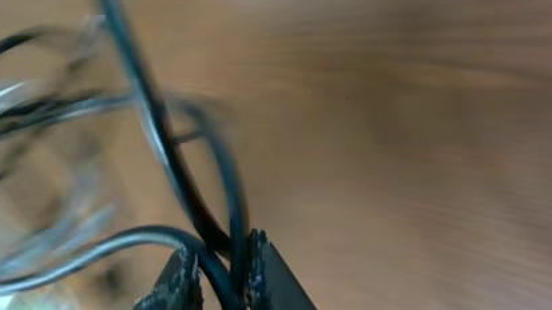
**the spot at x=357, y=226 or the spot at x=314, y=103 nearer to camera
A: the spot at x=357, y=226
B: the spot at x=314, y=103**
A

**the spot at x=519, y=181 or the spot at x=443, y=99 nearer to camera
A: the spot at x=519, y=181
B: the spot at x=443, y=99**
A

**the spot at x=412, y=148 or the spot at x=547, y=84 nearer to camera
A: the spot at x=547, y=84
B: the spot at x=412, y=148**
A

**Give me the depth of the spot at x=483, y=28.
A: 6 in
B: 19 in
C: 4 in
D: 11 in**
D

